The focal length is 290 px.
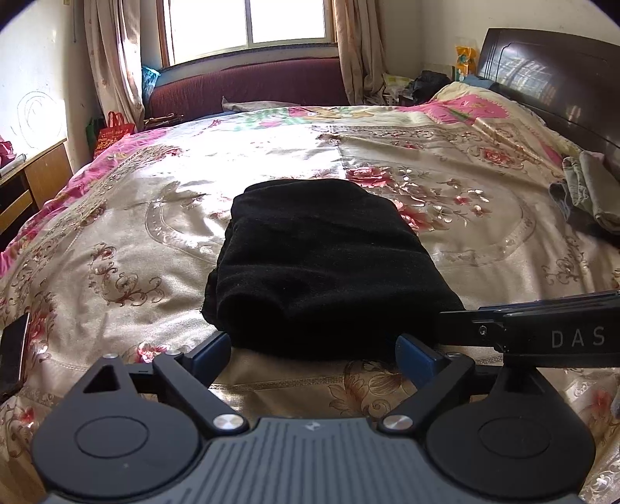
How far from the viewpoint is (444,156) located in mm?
635

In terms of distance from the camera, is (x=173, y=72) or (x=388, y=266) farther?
(x=173, y=72)

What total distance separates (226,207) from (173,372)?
1.278 ft

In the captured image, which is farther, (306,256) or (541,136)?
(541,136)

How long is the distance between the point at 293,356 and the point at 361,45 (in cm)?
245.0

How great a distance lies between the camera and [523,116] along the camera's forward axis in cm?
76.2

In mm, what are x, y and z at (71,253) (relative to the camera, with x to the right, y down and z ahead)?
(-419, -31, 375)

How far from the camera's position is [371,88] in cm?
196.6

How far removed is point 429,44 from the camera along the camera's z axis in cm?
176.0

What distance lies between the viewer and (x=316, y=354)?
22.1 centimetres

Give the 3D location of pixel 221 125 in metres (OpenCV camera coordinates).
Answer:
(-0.371, -0.599, 1.036)

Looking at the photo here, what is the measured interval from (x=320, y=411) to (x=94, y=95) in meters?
2.862

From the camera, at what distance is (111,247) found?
383 mm

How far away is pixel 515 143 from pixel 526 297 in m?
0.719

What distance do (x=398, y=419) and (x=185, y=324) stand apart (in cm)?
25.6

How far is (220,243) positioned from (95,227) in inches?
11.86

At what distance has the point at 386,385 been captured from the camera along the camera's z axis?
196mm

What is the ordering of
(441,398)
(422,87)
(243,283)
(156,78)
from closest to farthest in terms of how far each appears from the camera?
(441,398), (243,283), (422,87), (156,78)

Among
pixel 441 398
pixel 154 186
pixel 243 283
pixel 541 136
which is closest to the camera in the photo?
pixel 441 398

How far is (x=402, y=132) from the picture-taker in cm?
80.3

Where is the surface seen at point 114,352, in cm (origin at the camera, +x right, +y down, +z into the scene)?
(-20.2, 8.3, 23.7)

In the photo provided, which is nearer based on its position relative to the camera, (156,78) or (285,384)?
(285,384)

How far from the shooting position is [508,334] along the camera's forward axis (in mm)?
89
